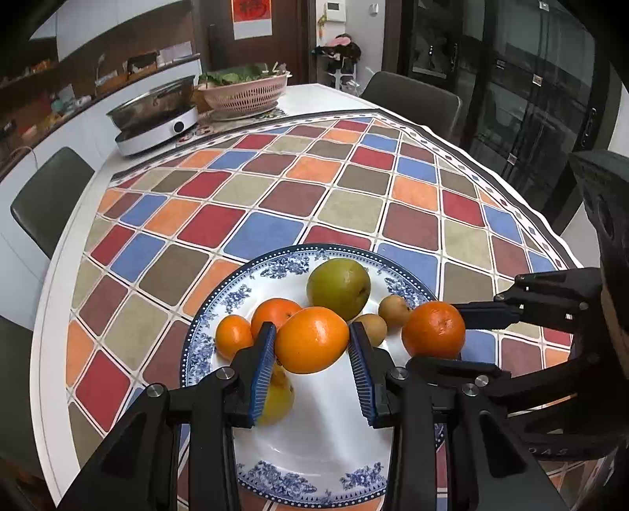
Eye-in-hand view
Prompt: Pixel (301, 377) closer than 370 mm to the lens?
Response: Yes.

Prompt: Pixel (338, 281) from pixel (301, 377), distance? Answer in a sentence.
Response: I'd say 76 mm.

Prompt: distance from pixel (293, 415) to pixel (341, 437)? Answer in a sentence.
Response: It comes to 38 mm.

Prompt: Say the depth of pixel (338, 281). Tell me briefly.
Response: Looks like 167 mm.

